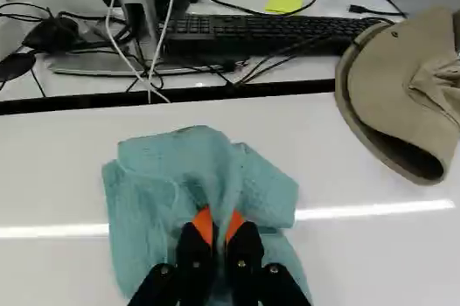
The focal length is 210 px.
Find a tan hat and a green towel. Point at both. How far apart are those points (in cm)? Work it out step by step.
Tan hat: pixel (407, 98), depth ≈ 28.7 cm
Green towel: pixel (163, 177), depth ≈ 18.4 cm
Difference across the image ≈ 33.6 cm
Depth difference = 28.7 - 18.4 = 10.3 cm
Distance = √(difference across the image² + depth difference²) = √(33.6² + 10.3²) = 35.1 cm
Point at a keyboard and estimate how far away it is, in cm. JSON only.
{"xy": [194, 35], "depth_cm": 34.5}
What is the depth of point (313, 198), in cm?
23.4
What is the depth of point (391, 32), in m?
0.341
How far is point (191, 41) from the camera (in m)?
0.338
